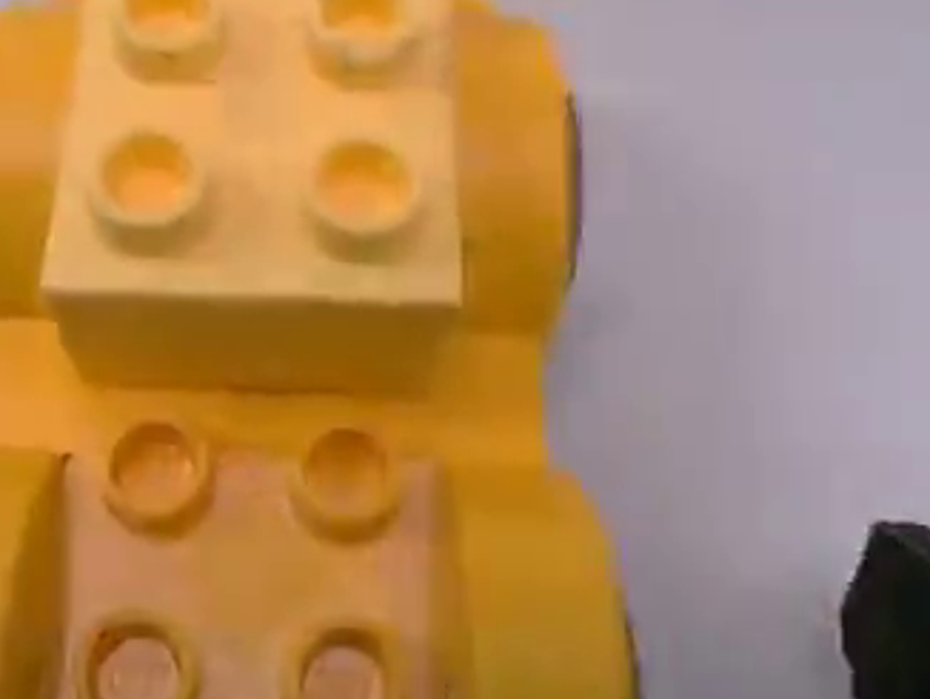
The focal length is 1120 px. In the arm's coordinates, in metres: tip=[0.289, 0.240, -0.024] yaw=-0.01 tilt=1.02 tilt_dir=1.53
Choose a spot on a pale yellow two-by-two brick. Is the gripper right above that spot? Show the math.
Pale yellow two-by-two brick: at (258, 129)
Spot straight below the gripper: (319, 595)
Error right in the picture ≈ -0.005 m
Error up in the picture ≈ 0.031 m
Picture right, in the arm's axes = (cos(yaw), sin(yaw)) = (cos(-0.01), sin(-0.01)) = (1.000, -0.010)
Picture up, in the arm's axes = (-sin(yaw), cos(yaw)) = (0.010, 1.000)
Move = error right × picture right + error up × picture up = -0.005 × (1.000, -0.010) + 0.031 × (0.010, 1.000) = (-0.005, 0.031) m
Goal = tip + move = (0.289, 0.240) + (-0.005, 0.031) = (0.284, 0.271) m
Length of the move = √((-0.005)² + 0.031²) = 0.031 m
Lined up (within 0.02 m)? 0.031 ≥ 0.02, so no
